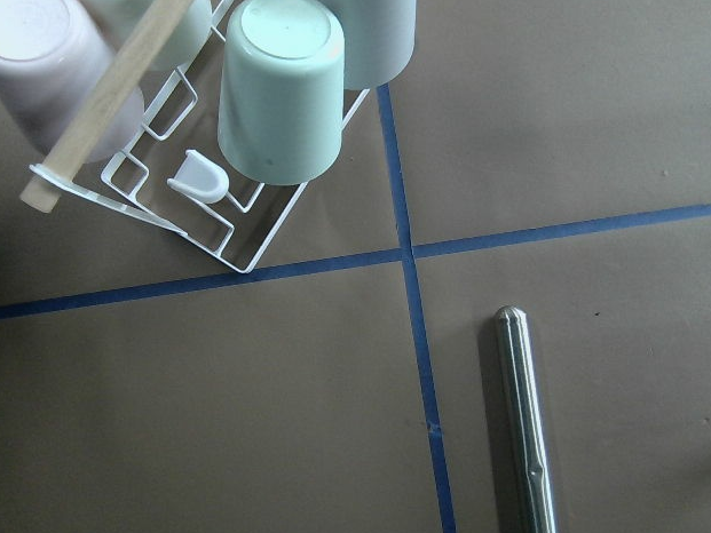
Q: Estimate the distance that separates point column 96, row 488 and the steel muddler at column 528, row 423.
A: Approximately 319 mm.
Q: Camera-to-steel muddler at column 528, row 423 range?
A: Approximately 381 mm.
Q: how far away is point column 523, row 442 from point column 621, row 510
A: Approximately 97 mm.
